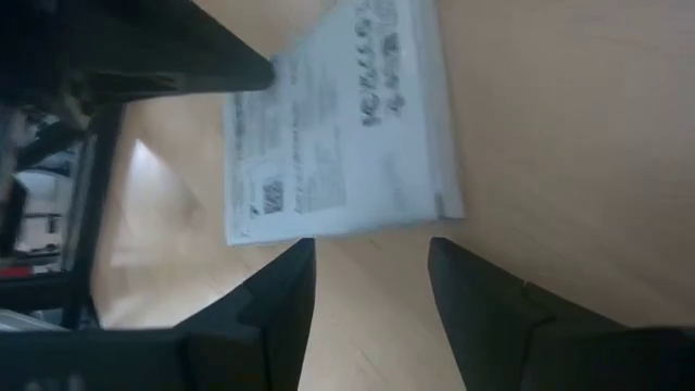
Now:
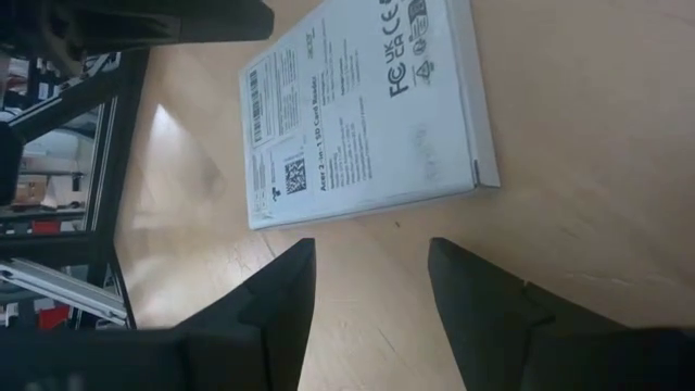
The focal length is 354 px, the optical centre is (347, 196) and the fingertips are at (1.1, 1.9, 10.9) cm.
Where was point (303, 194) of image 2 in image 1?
[280, 215]
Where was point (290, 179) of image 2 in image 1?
[268, 200]
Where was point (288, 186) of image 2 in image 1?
[265, 206]
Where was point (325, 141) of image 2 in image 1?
[302, 165]
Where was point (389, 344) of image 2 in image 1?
[368, 361]
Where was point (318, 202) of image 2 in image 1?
[294, 223]
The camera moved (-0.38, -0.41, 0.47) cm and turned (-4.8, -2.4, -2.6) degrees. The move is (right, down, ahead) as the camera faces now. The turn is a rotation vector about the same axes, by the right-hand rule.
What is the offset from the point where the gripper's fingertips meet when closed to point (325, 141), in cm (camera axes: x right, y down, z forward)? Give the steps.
Match in image 1: (302, 165)
Lens distortion: small
With the camera's turn undone = (302, 165) rotated by (4.8, 2.4, 2.6) degrees = (319, 133)
Parallax in y = 133 - 141 = -8 px, too small to triangulate
Estimated depth ~ 13.6 cm
Right of the camera = (x - centre x) * depth / focal length = (325 - 347) * 13.6 / 354 = -0.8 cm
Down from the camera = (y - centre y) * depth / focal length = (141 - 196) * 13.6 / 354 = -2.1 cm
From the fingertips = (right, down, depth) - fingertips = (-0.8, -2.1, 13.6) - (1.1, 1.9, 10.9) = (-1.9, -4.0, 2.7) cm
Would the fingertips close on that exact spot? no
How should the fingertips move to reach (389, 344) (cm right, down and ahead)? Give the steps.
Match in image 1: (368, 361)
Lens distortion: small
With the camera's turn undone = (368, 361) rotated by (4.8, 2.4, 2.6) degrees = (375, 328)
Parallax in y = 328 - 344 = -16 px
Pixels from centre = 328 - 196 = 132 px
Depth = (focal length * move down - pixels from centre * move ahead) / parallax = (354 * (-0.41) - 132 * 0.47) / (-16) = (-145.14 - 62.04) / (-16) = -207.18 / (-16) = 12.9 cm
Right of the camera = (x - centre x) * depth / focal length = (389 - 347) * 12.9 / 354 = 1.5 cm
Down from the camera = (y - centre y) * depth / focal length = (344 - 196) * 12.9 / 354 = 5.4 cm
From the fingertips = (right, down, depth) - fingertips = (1.5, 5.4, 12.9) - (1.1, 1.9, 10.9) = (0.4, 3.5, 2.0) cm
Would the fingertips close on that exact spot? no
